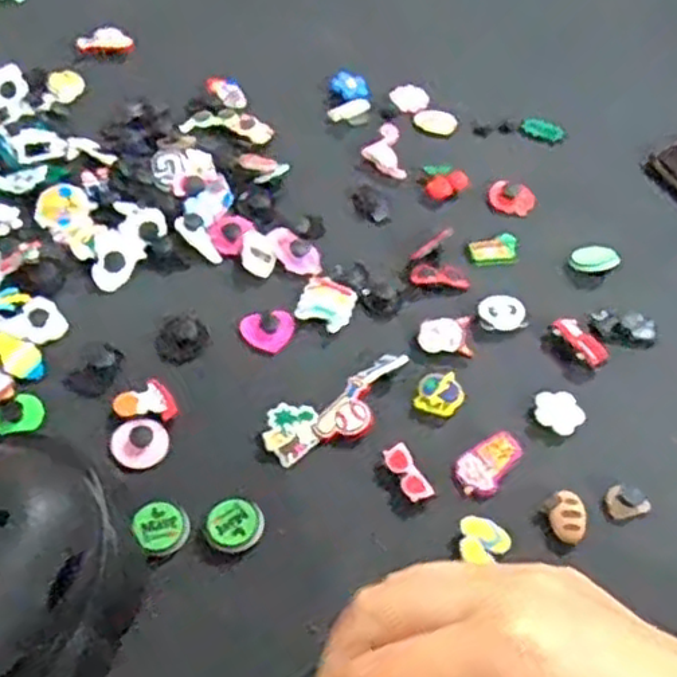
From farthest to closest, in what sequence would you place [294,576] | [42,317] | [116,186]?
1. [116,186]
2. [42,317]
3. [294,576]

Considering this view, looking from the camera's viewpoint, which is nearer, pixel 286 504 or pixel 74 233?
pixel 286 504

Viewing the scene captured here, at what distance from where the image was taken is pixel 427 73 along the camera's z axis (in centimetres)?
94.2

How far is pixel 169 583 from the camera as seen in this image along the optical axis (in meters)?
0.366

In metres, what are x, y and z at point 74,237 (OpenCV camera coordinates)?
(-0.151, -0.058, 0.480)

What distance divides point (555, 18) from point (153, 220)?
1.786 feet

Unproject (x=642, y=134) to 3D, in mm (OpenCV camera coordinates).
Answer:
(291, -195, 818)

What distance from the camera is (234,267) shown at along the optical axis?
47.4cm

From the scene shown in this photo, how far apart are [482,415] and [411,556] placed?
83mm

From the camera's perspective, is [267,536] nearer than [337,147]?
Yes

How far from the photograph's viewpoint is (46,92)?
0.549m

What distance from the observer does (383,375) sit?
1.408ft

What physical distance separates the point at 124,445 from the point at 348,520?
0.373 ft

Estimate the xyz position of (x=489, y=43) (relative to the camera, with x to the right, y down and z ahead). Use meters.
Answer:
(0.159, -0.310, 0.896)

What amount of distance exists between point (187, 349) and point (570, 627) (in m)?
0.275

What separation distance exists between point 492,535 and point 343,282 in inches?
6.41

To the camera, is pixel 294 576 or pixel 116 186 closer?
pixel 294 576

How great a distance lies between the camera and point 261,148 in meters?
0.523

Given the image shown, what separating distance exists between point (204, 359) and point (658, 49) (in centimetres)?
56.2

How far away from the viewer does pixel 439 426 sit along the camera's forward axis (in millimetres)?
415

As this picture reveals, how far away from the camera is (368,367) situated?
43.0 centimetres

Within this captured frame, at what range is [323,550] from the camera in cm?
37.9

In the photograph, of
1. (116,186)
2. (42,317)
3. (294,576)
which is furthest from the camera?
(116,186)
